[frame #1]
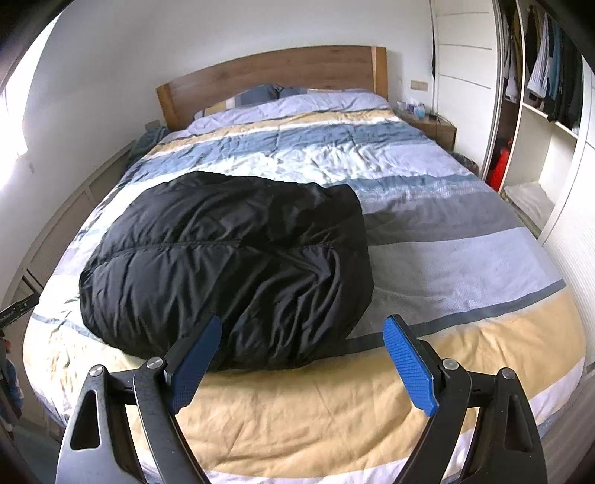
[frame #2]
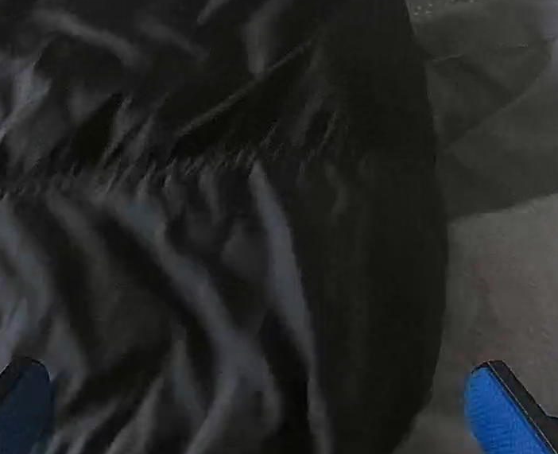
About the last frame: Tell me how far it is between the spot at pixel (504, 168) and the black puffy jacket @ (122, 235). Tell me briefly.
roughly 16.2cm
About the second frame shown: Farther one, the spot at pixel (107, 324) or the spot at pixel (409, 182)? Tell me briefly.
The spot at pixel (409, 182) is further away.
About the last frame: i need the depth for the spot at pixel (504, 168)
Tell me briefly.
It's roughly 20.1cm from the lens.
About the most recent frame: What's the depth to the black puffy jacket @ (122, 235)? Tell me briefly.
It's about 14.7cm away.
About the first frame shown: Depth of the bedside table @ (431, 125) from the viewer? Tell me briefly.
I'd say 128.1cm.
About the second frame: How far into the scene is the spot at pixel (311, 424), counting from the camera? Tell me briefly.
That's 11.5cm.
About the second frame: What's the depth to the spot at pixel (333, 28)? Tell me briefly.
Roughly 18.0cm.
